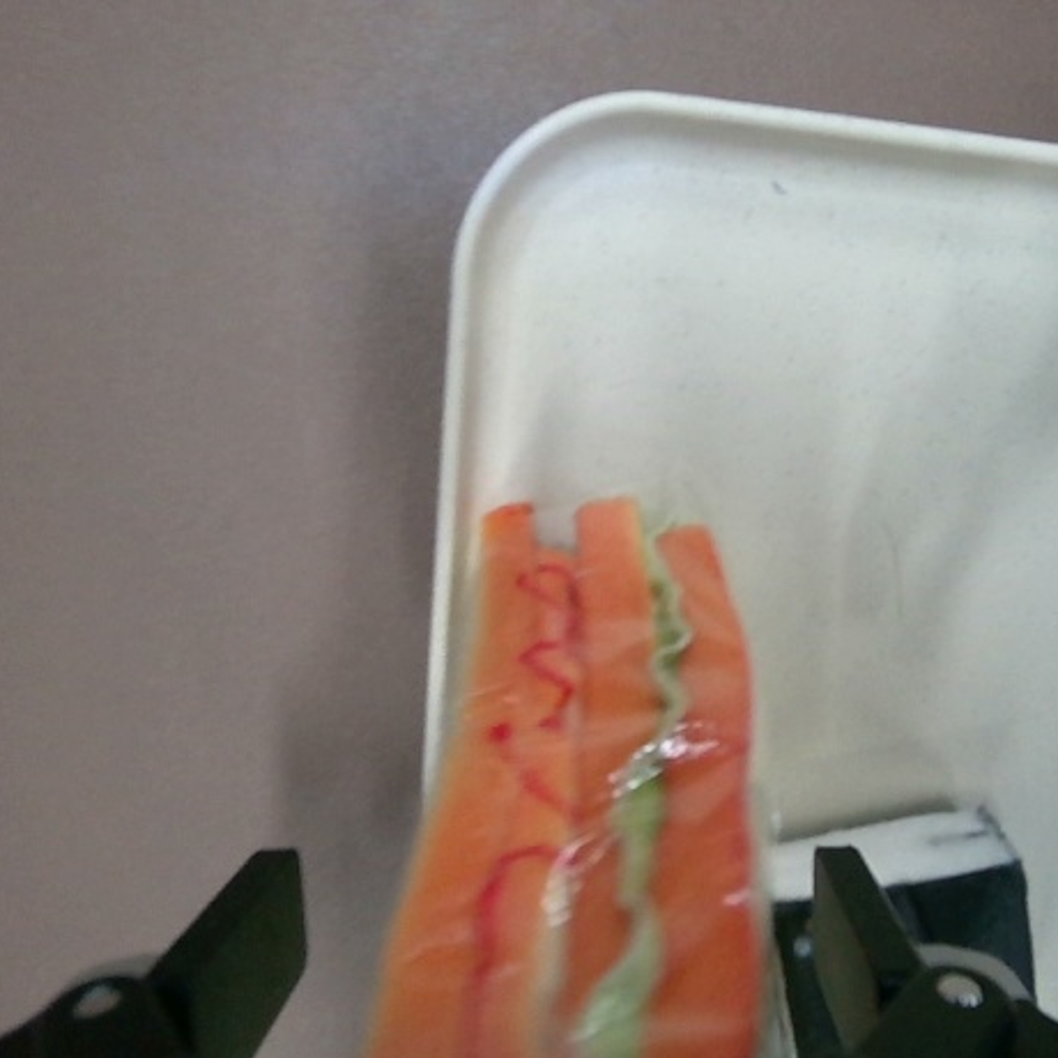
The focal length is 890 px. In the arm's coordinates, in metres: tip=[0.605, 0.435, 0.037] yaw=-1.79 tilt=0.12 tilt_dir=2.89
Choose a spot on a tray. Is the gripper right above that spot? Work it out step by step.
Tray: at (997, 401)
Where the gripper would land: (566, 857)
Offset right in the image: about 0.087 m
Offset up in the image: about 0.074 m
Image right, in the arm's axes = (cos(yaw), sin(yaw)) = (cos(-1.79), sin(-1.79)) = (-0.217, -0.976)
Image up, in the arm's axes = (-sin(yaw), cos(yaw)) = (0.976, -0.217)
Move = offset right * image right + offset up * image up = 0.087 * (-0.217, -0.976) + 0.074 * (0.976, -0.217) = (0.053, -0.101) m
Target = tip + move = (0.605, 0.435) + (0.053, -0.101) = (0.658, 0.334) m
Length of the move = sqrt(0.053^2 + (-0.101)^2) = 0.114 m
Lined up (within 0.02 m)? 0.114 >= 0.02, so no
